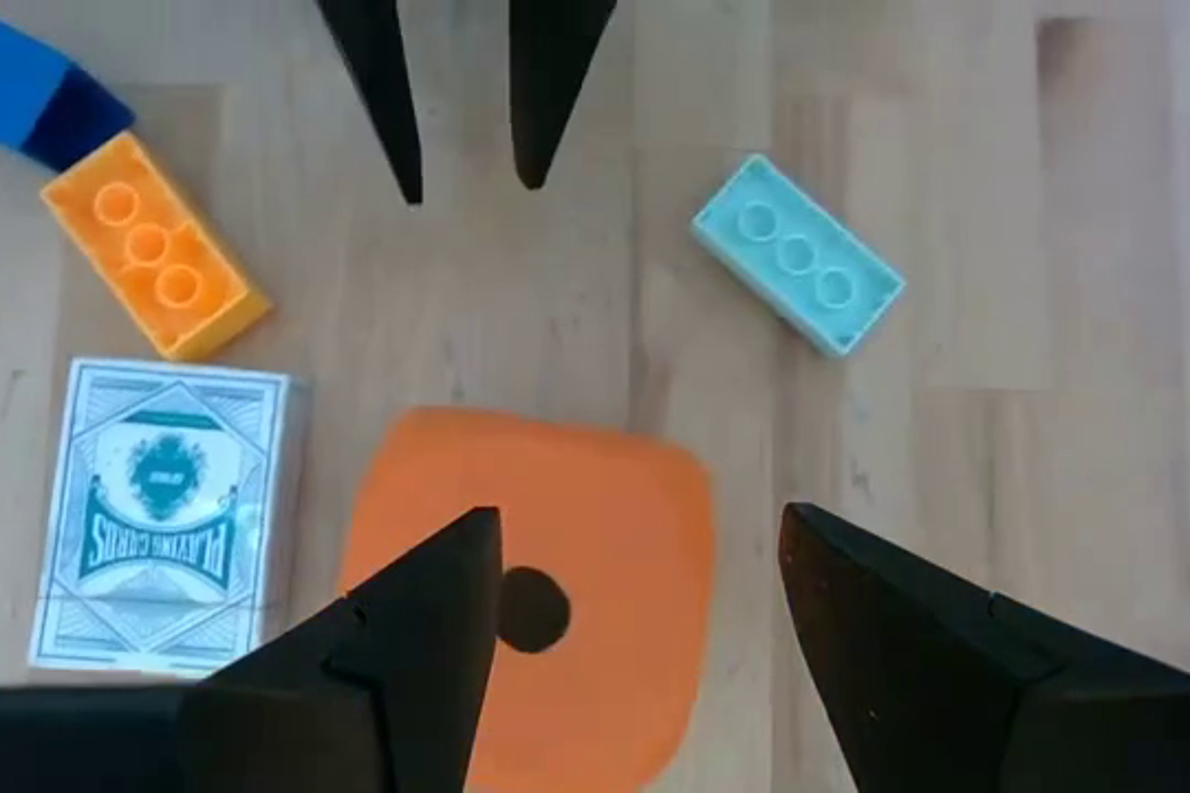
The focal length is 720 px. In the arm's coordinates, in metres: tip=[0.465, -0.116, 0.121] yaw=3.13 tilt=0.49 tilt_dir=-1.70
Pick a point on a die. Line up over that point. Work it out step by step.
Die: at (532, 584)
Where the gripper would land: (607, 521)
Error right in the picture ≈ -0.016 m
Error up in the picture ≈ -0.013 m
Picture right, in the arm's axes = (cos(yaw), sin(yaw)) = (cos(3.13), sin(3.13)) = (-1.000, 0.012)
Picture up, in the arm's axes = (-sin(yaw), cos(yaw)) = (-0.012, -1.000)
Move = error right × picture right + error up × picture up = -0.016 × (-1.000, 0.012) + (-0.013) × (-0.012, -1.000) = (0.016, 0.013) m
Goal = tip + move = (0.465, -0.116) + (0.016, 0.013) = (0.481, -0.103) m
Distance to move = √(0.016² + 0.013²) = 0.021 m
Lined up before moving (within 0.02 m)? 0.021 ≥ 0.02, so no
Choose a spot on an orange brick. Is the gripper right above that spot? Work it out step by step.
Orange brick: at (157, 243)
Where the gripper would land: (607, 521)
Error right in the picture ≈ -0.130 m
Error up in the picture ≈ 0.082 m
Picture right, in the arm's axes = (cos(yaw), sin(yaw)) = (cos(3.13), sin(3.13)) = (-1.000, 0.012)
Picture up, in the arm's axes = (-sin(yaw), cos(yaw)) = (-0.012, -1.000)
Move = error right × picture right + error up × picture up = -0.130 × (-1.000, 0.012) + 0.082 × (-0.012, -1.000) = (0.129, -0.084) m
Goal = tip + move = (0.465, -0.116) + (0.129, -0.084) = (0.594, -0.200) m
Distance to move = √(0.129² + (-0.084)²) = 0.154 m
Lined up (within 0.02 m)? 0.154 ≥ 0.02, so no
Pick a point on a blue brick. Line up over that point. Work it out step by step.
Blue brick: at (3, 89)
Where the gripper would land: (607, 521)
Error right in the picture ≈ -0.168 m
Error up in the picture ≈ 0.123 m
Picture right, in the arm's axes = (cos(yaw), sin(yaw)) = (cos(3.13), sin(3.13)) = (-1.000, 0.012)
Picture up, in the arm's axes = (-sin(yaw), cos(yaw)) = (-0.012, -1.000)
Move = error right × picture right + error up × picture up = -0.168 × (-1.000, 0.012) + 0.123 × (-0.012, -1.000) = (0.167, -0.125) m
Goal = tip + move = (0.465, -0.116) + (0.167, -0.125) = (0.632, -0.241) m
Distance to move = √(0.167² + (-0.125)²) = 0.209 m
Lined up before moving (within 0.02 m)? 0.209 ≥ 0.02, so no
